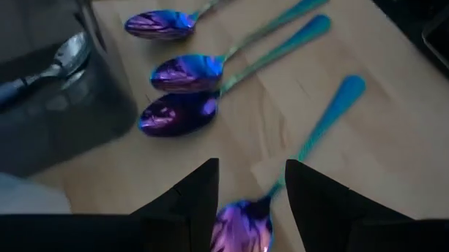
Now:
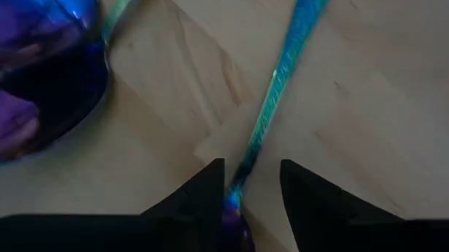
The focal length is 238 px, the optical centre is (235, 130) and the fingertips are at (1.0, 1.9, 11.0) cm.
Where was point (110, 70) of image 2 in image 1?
[217, 109]
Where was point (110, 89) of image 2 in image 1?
[215, 118]
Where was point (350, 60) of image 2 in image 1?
[356, 141]
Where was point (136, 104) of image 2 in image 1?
[225, 131]
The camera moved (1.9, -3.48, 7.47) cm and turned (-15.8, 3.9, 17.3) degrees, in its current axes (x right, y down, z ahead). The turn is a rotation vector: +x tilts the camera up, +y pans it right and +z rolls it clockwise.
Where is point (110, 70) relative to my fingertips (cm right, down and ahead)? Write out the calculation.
In image 1: (217, 109)
Lens distortion: small
With the camera's turn undone = (217, 109) rotated by (15.8, -3.9, -17.3) degrees = (183, 49)
Parallax in x = 183 - 110 = 73 px
Pixels from centre = 183 - 235 = -52 px
Depth = (focal length × move right - pixels from centre × move ahead) / parallax = (238 × 1.9 - (-52) × 7.47) / 73 = (452.2 - (-388.44)) / 73 = 840.64 / 73 = 11.5 cm
Right of the camera = (x - centre x) × depth / focal length = (110 - 235) × 11.5 / 238 = -6.0 cm
Down from the camera = (y - centre y) × depth / focal length = (70 - 130) × 11.5 / 238 = -2.9 cm
From the fingertips = (right, down, depth) - fingertips = (-6.0, -2.9, 11.5) - (1.0, 1.9, 11.0) = (-7.0, -4.8, 0.5) cm
Between the fingers? no
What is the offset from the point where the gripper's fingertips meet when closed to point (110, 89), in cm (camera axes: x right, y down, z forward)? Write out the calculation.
In image 1: (215, 118)
Lens distortion: small
With the camera's turn undone = (215, 118) rotated by (15.8, -3.9, -17.3) degrees = (184, 60)
Parallax in x = 184 - 110 = 74 px
Pixels from centre = 184 - 235 = -51 px
Depth = (focal length × move right - pixels from centre × move ahead) / parallax = (238 × 1.9 - (-51) × 7.47) / 74 = (452.2 - (-380.97)) / 74 = 833.17 / 74 = 11.3 cm
Right of the camera = (x - centre x) × depth / focal length = (110 - 235) × 11.3 / 238 = -5.9 cm
Down from the camera = (y - centre y) × depth / focal length = (89 - 130) × 11.3 / 238 = -1.9 cm
From the fingertips = (right, down, depth) - fingertips = (-5.9, -1.9, 11.3) - (1.0, 1.9, 11.0) = (-6.9, -3.8, 0.3) cm
Between the fingers? no
